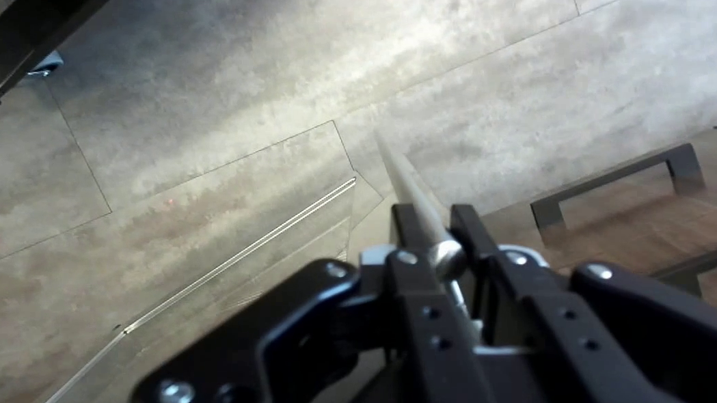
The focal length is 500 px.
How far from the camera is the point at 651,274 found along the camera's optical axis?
418mm

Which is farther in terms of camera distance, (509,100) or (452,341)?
(509,100)

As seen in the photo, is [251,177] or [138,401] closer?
[138,401]

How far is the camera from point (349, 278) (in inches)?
4.80

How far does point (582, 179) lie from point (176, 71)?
2.301 feet

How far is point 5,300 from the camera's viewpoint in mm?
978

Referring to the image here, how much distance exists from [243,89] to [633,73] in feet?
2.243

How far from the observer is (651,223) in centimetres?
58.7

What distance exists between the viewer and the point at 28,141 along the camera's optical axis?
91.2cm

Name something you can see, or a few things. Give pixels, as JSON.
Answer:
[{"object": "bar handle", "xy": [415, 195]}]

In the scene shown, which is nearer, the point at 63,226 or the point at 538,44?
the point at 538,44

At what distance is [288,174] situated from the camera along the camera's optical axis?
925 millimetres

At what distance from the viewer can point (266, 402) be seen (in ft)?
0.295

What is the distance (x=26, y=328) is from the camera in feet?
3.249

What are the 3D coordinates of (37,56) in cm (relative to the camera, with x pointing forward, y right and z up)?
(76.1, -50.0, 22.7)

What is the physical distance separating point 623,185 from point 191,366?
756 mm

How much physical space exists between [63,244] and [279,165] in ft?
1.492

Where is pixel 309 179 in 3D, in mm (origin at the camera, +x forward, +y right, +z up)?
(927, -92, 40)
